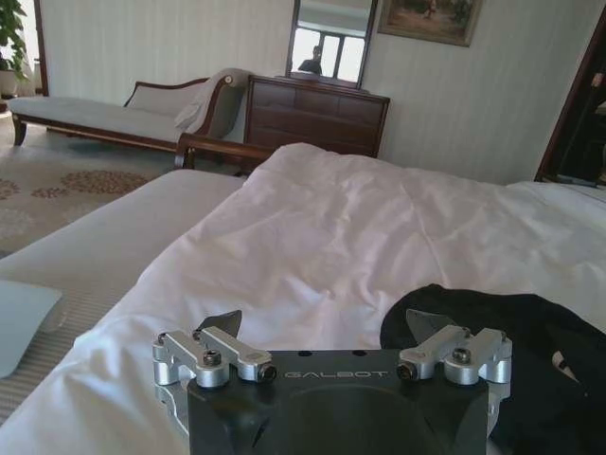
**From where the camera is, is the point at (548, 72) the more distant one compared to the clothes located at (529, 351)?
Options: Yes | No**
Yes

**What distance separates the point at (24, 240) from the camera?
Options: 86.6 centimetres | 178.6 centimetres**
178.6 centimetres

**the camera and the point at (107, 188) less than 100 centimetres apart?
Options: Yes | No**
No

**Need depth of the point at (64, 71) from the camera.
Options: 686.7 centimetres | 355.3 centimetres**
355.3 centimetres

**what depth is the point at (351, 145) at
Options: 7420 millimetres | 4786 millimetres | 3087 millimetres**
3087 millimetres

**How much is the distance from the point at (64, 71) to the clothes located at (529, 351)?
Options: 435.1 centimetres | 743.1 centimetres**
435.1 centimetres

